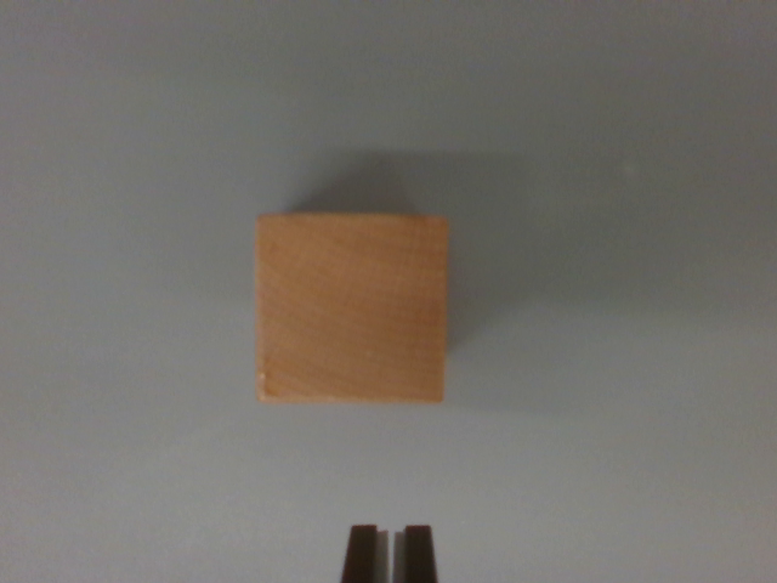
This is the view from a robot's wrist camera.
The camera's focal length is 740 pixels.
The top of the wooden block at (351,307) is 4.3 cm above the table.
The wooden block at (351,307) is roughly 4.3 cm across.
